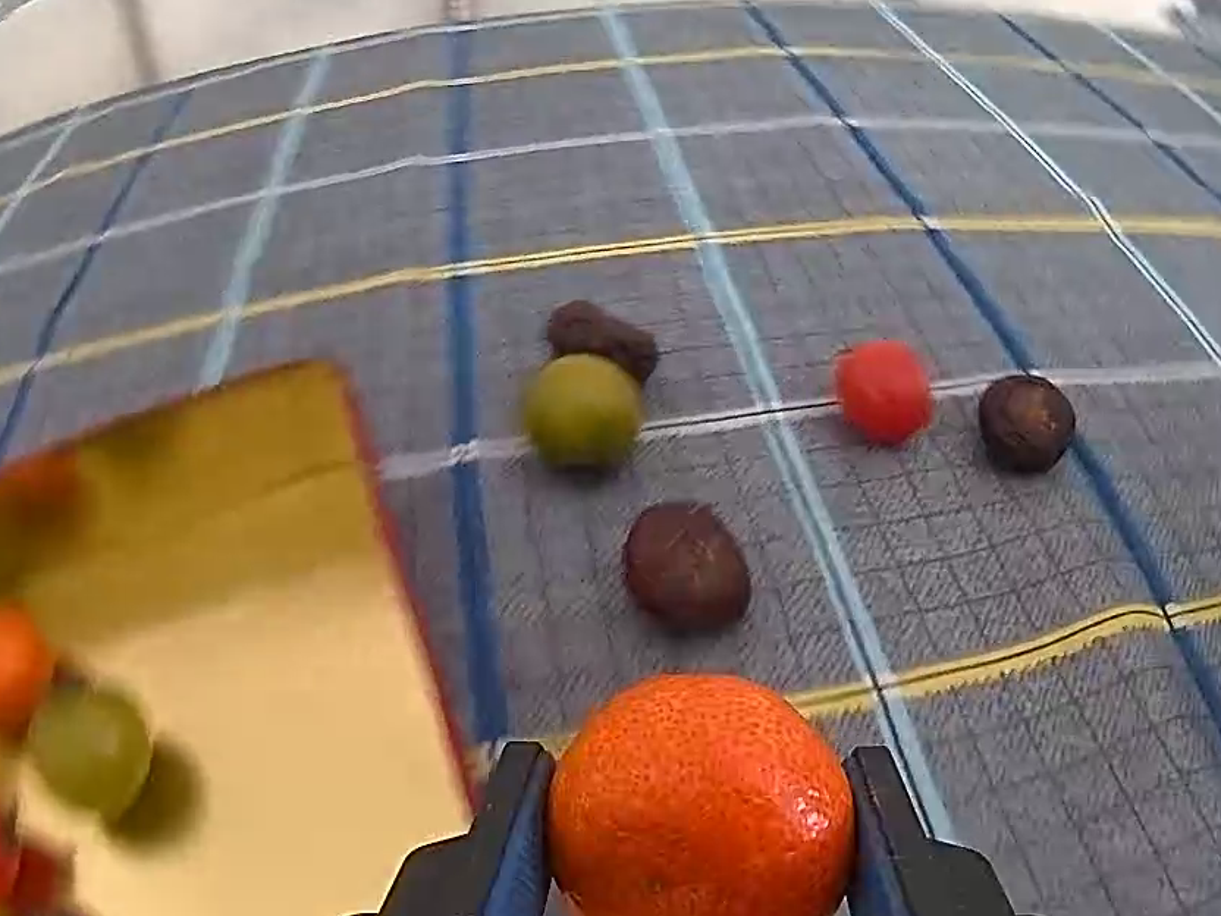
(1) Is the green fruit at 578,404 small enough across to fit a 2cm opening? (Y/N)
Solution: N
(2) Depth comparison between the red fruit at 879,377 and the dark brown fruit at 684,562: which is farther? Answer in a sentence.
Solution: Of the red fruit at 879,377 and the dark brown fruit at 684,562, the one sitting further away is the red fruit.
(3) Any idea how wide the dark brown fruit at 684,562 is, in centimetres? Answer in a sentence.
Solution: Side to side, the width of the dark brown fruit at 684,562 is about 3.4cm.
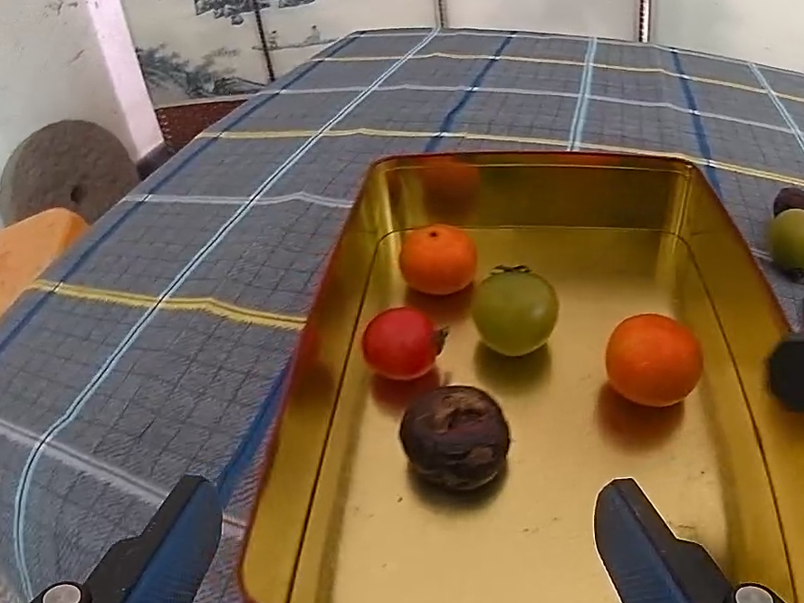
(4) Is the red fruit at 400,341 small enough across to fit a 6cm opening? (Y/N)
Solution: Y
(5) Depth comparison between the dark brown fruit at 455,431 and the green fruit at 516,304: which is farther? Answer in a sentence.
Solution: Of the dark brown fruit at 455,431 and the green fruit at 516,304, the one sitting further away is the green fruit.
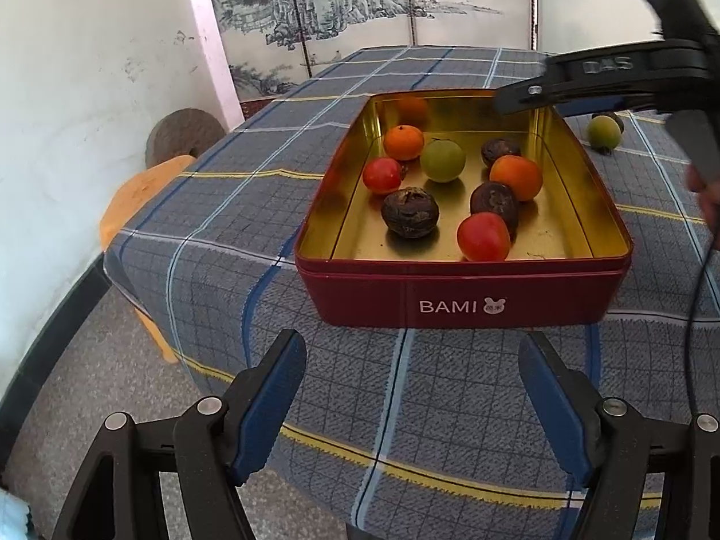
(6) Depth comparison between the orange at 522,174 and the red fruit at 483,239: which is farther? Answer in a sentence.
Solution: Of the orange at 522,174 and the red fruit at 483,239, the one sitting further away is the orange.
